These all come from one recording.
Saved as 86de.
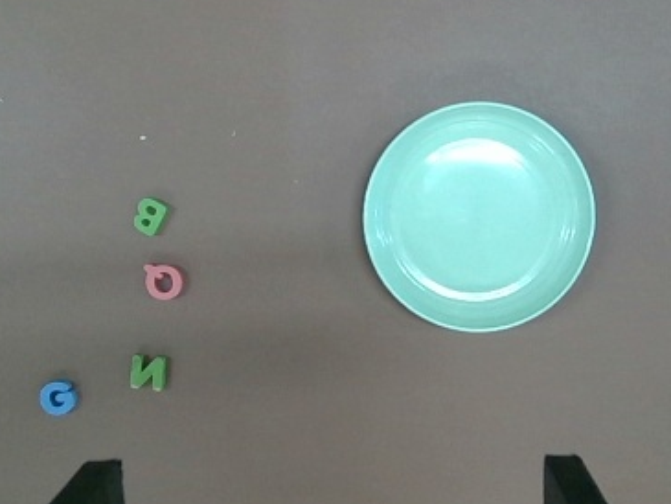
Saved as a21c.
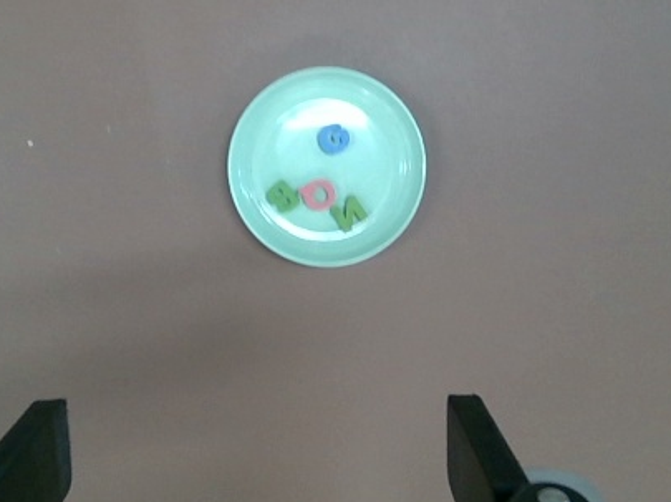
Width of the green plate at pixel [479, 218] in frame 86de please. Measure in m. 0.198
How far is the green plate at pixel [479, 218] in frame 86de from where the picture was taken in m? 0.631
